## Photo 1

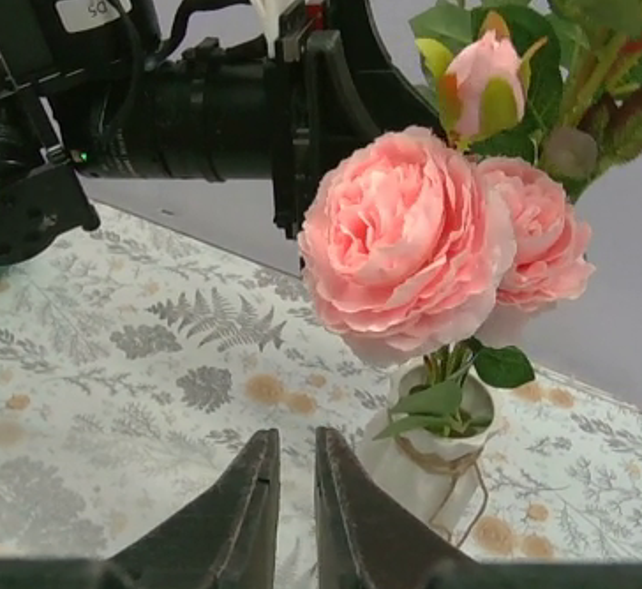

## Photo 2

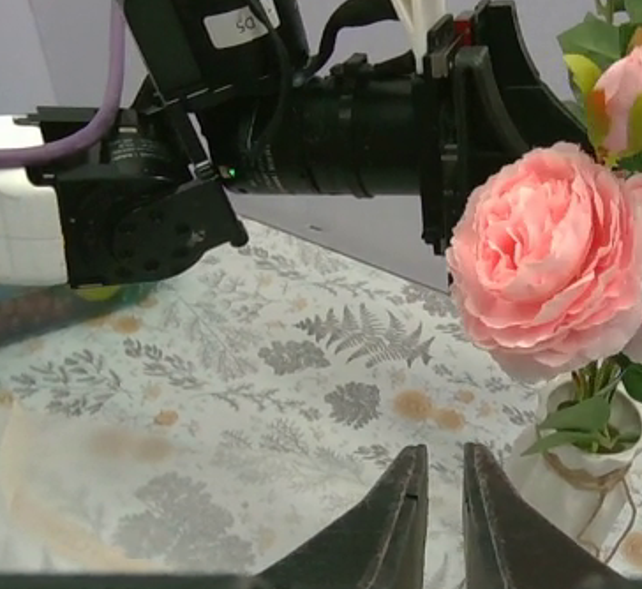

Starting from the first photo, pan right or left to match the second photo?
Left
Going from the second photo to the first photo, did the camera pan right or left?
Right
